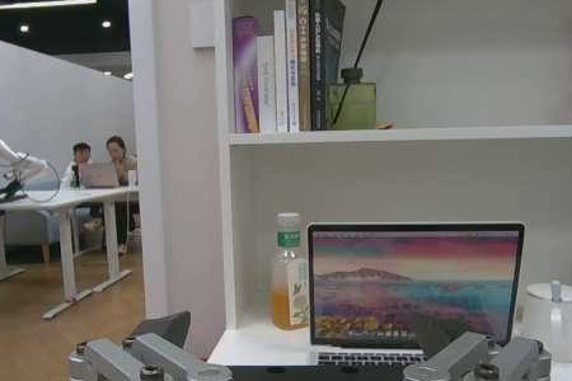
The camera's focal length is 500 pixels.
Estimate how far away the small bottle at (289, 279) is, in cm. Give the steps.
True span ≈ 20.3 cm
Edge pixels: (289, 213), (289, 329)
Apparent span = 329 - 213 = 116 px
Distance = focal length × true span / apparent span = 500 × 20.3 / 116 = 87.5 cm
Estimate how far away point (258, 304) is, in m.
1.027
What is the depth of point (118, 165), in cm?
468.2
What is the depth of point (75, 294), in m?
3.499
